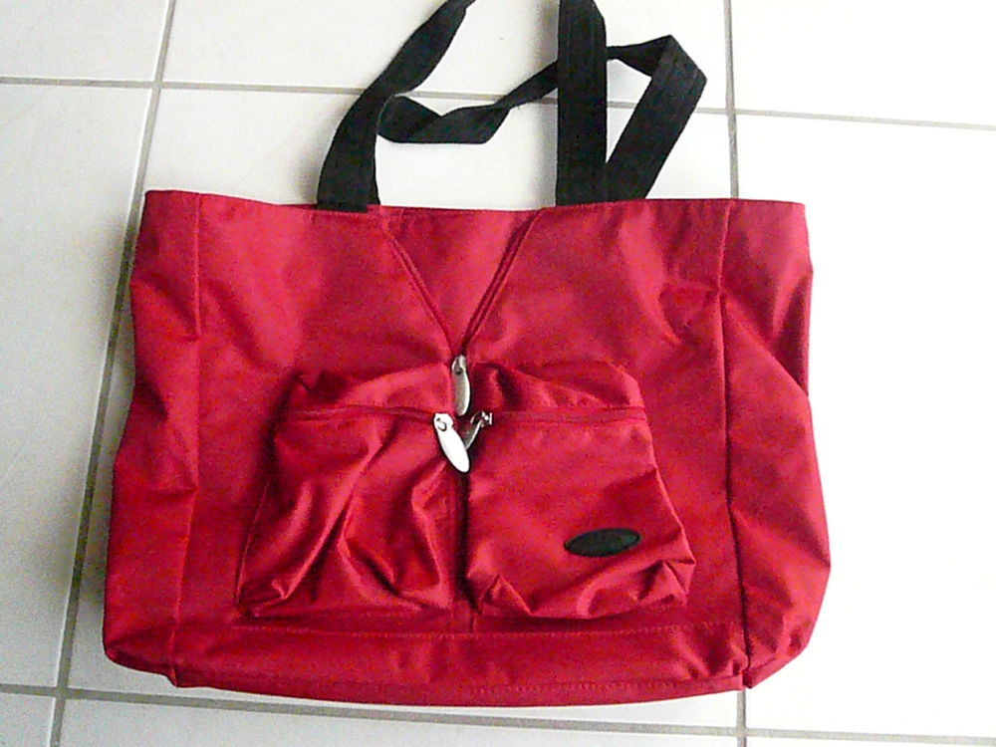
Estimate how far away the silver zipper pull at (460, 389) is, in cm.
45.4
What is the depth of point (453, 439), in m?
0.440
